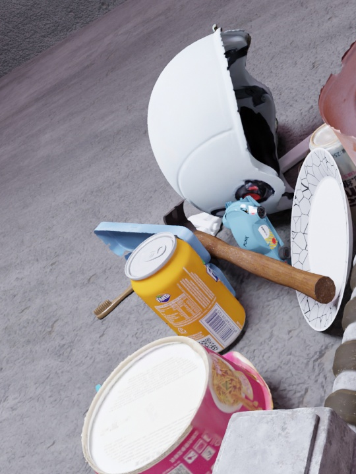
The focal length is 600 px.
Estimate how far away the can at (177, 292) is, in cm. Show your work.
Edges: (140, 243), (231, 344)
Physical size across the line of sight ≈ 15.5 cm
Size in pixels = √((231 − 140)² + (344 − 243)²) = 136 px
Distance from the camera = focal length × physical size ÷ size in pixels = 600 × 15.5 ÷ 136 = 68.4 cm
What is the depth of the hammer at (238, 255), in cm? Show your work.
Edges: (166, 213), (334, 299)
Physical size across the line of sight ≈ 21.5 cm
Size in pixels = √((334 − 166)² + (299 − 213)²) = 189 px
Distance from the camera = focal length × physical size ÷ size in pixels = 600 × 21.5 ÷ 189 = 68.3 cm
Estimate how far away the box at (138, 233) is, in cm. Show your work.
Edges: (94, 232), (227, 278)
Physical size across the line of sight ≈ 18.5 cm
Size in pixels = √((227 − 94)² + (278 − 232)²) = 141 px
Distance from the camera = focal length × physical size ÷ size in pixels = 600 × 18.5 ÷ 141 = 78.7 cm
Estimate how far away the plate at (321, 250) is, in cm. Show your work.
Edges: (321, 148), (321, 331)
Physical size across the line of sight ≈ 19.2 cm
Size in pixels = 331 − 148 = 183 px
Distance from the camera = focal length × physical size ÷ size in pixels = 600 × 19.2 ÷ 183 = 63.0 cm
